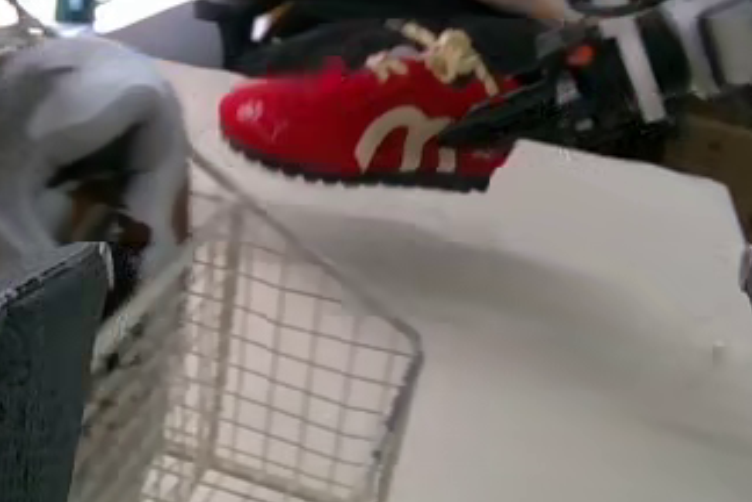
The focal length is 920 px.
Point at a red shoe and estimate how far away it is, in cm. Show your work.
Location: (344, 124)
Endpoints: (229, 95), (470, 109)
Span in pixels = √((470 − 229)² + (109 − 95)²) = 241 px
Actual span ≈ 13.4 cm
Depth = focal length × actual span / span in pixels = 920 × 13.4 / 241 = 51.2 cm
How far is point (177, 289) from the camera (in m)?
0.251
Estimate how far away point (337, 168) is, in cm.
49.6
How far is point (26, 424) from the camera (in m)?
0.079
